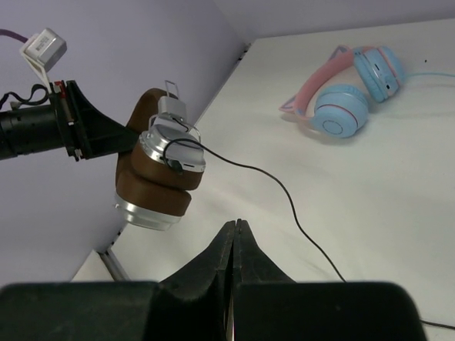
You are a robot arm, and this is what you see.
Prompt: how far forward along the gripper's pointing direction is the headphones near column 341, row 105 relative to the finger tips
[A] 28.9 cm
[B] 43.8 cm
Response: A

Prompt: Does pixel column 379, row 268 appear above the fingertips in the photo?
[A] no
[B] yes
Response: A

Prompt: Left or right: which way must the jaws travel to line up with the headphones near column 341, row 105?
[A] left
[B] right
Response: B

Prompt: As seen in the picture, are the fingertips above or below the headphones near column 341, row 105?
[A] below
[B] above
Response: A

